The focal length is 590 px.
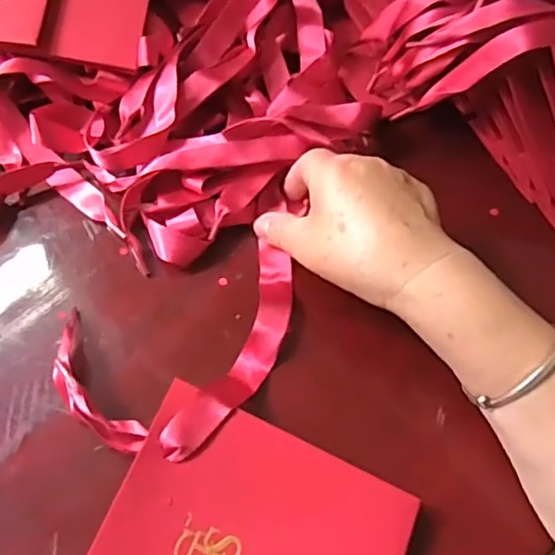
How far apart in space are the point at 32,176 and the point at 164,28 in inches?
6.03

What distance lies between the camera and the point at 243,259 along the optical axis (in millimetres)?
383

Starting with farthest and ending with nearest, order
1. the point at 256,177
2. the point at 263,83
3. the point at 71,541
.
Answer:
the point at 263,83 → the point at 256,177 → the point at 71,541

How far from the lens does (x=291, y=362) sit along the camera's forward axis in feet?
1.181

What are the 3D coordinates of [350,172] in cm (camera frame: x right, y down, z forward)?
(3.9, -5.9, 33.3)

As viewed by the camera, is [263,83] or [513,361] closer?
[513,361]

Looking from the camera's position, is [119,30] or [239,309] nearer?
[239,309]

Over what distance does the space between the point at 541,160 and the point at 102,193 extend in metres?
0.291

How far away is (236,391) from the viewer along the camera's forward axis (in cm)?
33.7

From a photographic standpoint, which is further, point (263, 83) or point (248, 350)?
point (263, 83)

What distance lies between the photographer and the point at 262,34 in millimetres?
454

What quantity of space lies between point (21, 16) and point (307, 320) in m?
0.298

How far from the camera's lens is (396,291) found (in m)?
0.311

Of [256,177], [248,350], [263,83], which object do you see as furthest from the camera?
[263,83]

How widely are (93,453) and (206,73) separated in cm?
27.0

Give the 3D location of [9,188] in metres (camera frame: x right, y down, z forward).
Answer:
(-0.181, -0.060, 0.374)

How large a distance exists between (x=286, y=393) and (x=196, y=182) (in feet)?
0.481

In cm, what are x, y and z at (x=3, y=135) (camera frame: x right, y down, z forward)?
(-19.8, -10.2, 39.8)

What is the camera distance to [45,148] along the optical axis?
1.311 ft

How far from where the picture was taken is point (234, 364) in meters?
0.350

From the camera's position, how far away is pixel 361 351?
1.235ft

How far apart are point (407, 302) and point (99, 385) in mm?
179

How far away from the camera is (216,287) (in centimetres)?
37.2
